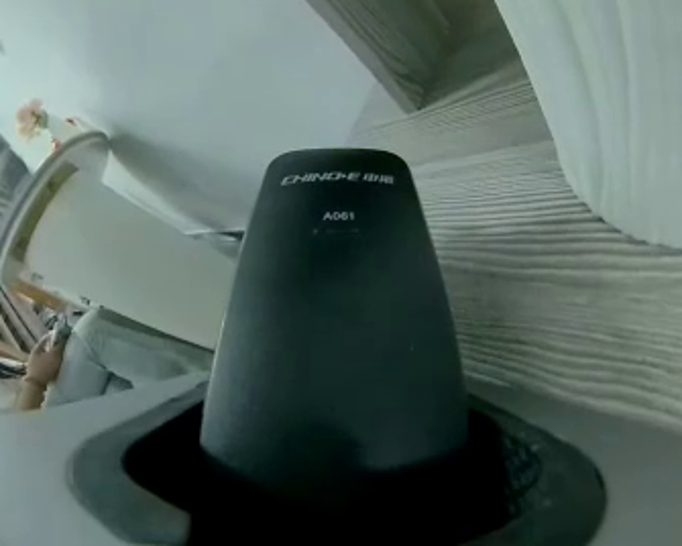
Quick one: the spot at pixel (524, 322) nearer the lens than the spot at pixel (70, 347)?
A: No B: Yes

B: Yes

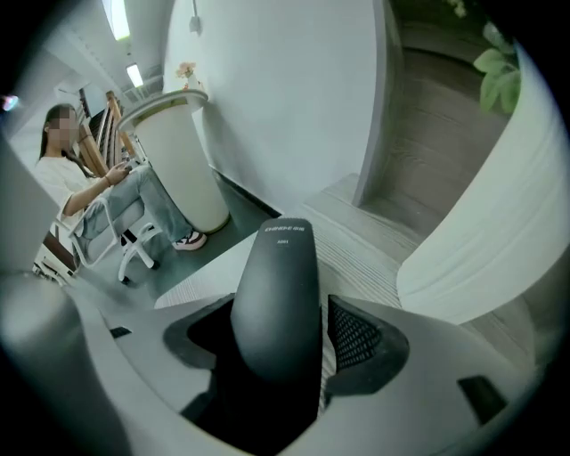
Quick one: the spot at pixel (200, 218) nearer the lens than the spot at pixel (280, 162)?
A: No B: Yes

A: No

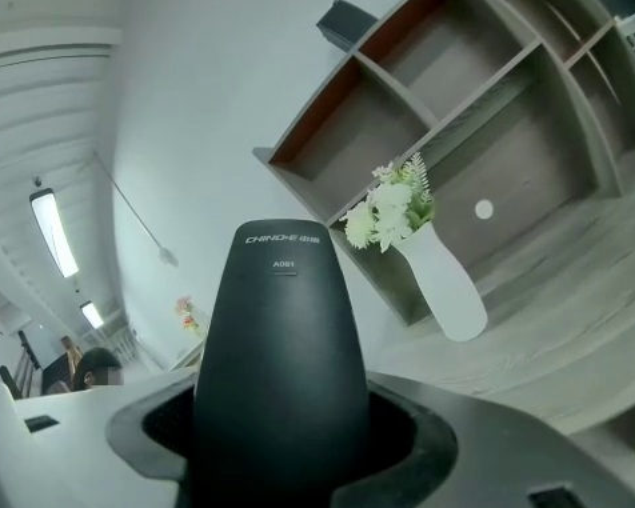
Quick one: the spot at pixel (203, 286) nearer the lens than the spot at pixel (223, 139)?
A: No B: Yes

A: No

